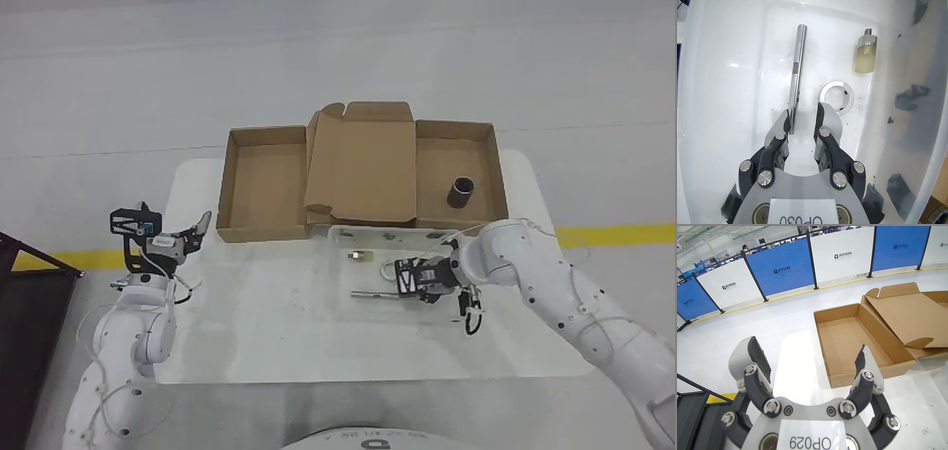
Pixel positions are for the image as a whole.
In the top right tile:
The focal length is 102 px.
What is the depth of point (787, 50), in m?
0.145
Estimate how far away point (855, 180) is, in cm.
6.2
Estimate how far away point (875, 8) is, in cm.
14.3
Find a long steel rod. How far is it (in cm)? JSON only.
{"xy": [797, 70], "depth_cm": 14.3}
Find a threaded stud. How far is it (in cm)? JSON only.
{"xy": [865, 55], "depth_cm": 13.6}
